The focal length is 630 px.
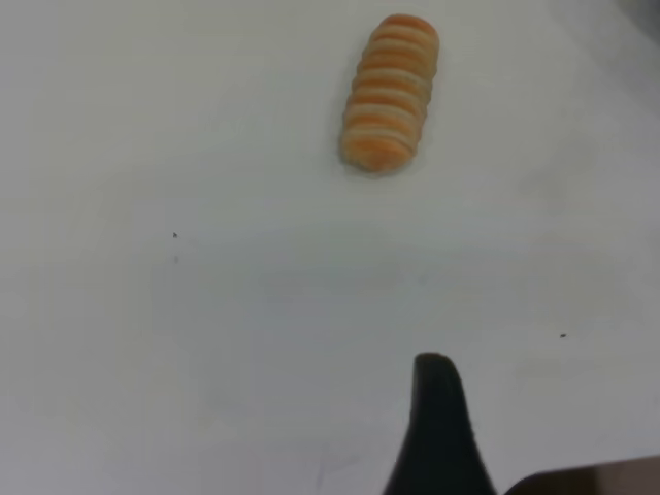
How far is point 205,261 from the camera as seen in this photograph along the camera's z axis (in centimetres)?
48.4

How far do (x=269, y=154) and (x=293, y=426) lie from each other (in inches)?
8.74

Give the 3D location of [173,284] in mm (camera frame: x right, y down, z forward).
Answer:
(-123, 22, 477)

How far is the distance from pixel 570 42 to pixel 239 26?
0.297 metres

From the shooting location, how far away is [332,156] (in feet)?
1.712

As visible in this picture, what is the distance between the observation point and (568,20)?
576 millimetres

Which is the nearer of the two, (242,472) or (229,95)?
(242,472)

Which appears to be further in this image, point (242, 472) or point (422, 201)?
point (422, 201)

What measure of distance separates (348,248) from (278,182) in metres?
0.081

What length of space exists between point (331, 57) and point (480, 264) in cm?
23.0

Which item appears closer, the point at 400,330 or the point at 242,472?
the point at 242,472

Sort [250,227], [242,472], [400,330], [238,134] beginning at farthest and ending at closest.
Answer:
[238,134] > [250,227] > [400,330] > [242,472]

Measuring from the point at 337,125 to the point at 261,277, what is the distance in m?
0.151

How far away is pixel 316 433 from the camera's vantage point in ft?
1.417

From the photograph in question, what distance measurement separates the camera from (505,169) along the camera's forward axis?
1.688ft

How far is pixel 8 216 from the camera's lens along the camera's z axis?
0.502 metres

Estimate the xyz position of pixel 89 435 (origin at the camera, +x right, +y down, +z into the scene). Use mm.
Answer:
(-168, 123, 433)

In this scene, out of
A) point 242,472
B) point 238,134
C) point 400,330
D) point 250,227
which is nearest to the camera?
point 242,472

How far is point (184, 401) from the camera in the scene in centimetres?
44.1

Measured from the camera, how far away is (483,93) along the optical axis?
54.5 centimetres

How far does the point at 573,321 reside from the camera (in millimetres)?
463

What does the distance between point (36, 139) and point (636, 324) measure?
49.4 cm

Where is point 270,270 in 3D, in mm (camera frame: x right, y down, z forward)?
(-51, 12, 481)
